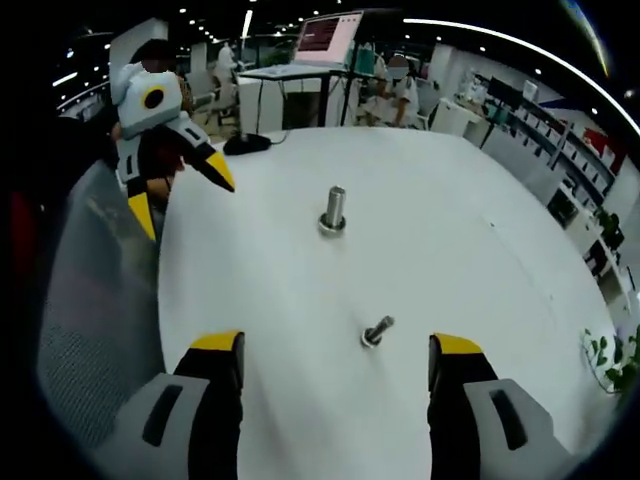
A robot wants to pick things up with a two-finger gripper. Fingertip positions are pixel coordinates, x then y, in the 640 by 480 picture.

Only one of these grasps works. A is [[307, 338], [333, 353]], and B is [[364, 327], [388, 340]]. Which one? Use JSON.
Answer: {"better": "B", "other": "misses"}

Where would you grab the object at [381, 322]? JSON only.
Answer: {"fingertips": [[365, 351], [388, 313]]}

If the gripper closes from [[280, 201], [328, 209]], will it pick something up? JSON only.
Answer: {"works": false, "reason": "finger_hits_object"}

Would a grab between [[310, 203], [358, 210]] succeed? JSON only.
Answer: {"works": true}

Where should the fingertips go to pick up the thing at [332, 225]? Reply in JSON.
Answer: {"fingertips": [[318, 208], [350, 213]]}

